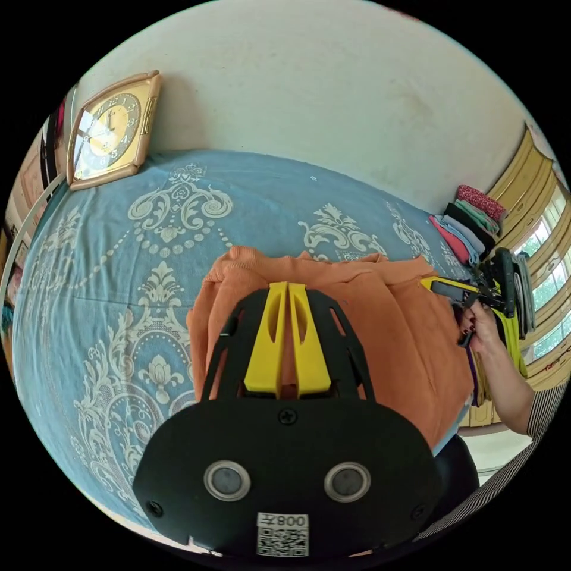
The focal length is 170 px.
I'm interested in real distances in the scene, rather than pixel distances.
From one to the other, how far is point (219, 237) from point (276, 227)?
144 millimetres

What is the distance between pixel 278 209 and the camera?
1.434 feet

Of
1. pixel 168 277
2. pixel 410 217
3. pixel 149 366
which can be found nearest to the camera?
pixel 149 366

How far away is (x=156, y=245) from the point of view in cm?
28.8

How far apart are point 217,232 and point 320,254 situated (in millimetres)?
252

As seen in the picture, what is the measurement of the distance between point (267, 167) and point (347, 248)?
44.9 cm

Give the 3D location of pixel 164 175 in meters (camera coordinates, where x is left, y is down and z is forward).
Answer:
(0.424, -0.396, 0.390)

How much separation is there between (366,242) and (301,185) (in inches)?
12.16

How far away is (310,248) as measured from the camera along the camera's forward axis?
1.321 feet

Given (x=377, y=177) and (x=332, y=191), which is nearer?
(x=332, y=191)

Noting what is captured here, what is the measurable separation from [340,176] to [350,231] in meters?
0.459

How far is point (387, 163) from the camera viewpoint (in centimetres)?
71.4

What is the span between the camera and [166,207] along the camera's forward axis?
33.8 cm

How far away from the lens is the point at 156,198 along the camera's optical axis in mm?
340

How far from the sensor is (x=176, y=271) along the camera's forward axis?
0.918 ft

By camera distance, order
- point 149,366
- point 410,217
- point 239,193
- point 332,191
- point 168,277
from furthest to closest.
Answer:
point 410,217
point 332,191
point 239,193
point 168,277
point 149,366

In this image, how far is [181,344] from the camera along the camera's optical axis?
230mm

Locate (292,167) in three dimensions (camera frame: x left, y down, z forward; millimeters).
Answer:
(-17, -530, 600)

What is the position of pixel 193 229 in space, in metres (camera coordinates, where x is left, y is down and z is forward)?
(0.219, -0.142, 0.333)

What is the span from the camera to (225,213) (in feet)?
1.242

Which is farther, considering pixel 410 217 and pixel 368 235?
pixel 410 217

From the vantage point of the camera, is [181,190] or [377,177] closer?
[181,190]

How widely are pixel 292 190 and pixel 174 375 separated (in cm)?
59.3
